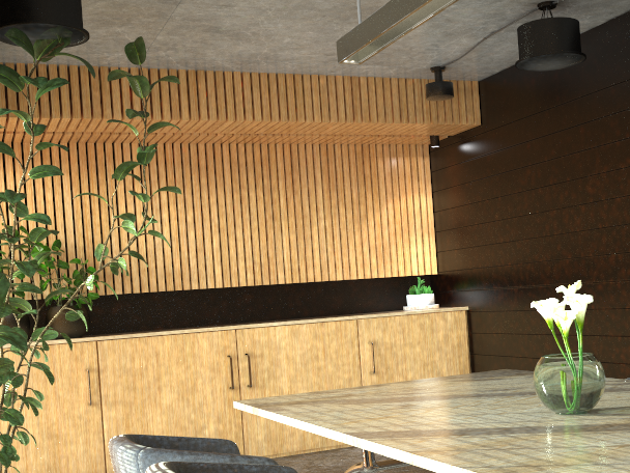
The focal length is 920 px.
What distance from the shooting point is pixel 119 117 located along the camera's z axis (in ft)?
25.7

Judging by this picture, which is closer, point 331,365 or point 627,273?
point 627,273

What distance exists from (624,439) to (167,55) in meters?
5.53

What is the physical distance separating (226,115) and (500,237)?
282 centimetres

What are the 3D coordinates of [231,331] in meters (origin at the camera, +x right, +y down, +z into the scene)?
(-0.77, 0.88, 8.55)

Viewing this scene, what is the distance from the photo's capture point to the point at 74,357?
8059 mm

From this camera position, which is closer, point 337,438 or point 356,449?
point 337,438

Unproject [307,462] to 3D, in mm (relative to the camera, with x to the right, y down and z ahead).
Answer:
(-71, 2036, 8236)

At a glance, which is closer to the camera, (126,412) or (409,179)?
(126,412)

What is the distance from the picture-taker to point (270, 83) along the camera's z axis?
27.3ft

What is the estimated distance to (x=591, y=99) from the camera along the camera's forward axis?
24.3 ft

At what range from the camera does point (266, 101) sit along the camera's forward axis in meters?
8.30

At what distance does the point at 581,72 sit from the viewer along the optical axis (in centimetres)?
752

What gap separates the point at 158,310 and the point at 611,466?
6987 mm

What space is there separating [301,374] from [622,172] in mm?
3542

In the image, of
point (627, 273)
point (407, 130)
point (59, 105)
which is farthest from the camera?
point (407, 130)

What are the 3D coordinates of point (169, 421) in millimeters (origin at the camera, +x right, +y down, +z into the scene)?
(-1298, 1658, 8284)

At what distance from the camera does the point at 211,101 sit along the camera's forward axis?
8.12 meters

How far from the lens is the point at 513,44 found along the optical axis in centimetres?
776

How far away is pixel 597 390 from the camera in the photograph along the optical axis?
357cm

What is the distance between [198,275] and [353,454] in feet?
7.65

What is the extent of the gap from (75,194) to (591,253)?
4.71m

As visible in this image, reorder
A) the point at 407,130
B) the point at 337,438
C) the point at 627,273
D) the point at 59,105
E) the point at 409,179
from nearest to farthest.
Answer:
the point at 337,438, the point at 627,273, the point at 59,105, the point at 407,130, the point at 409,179
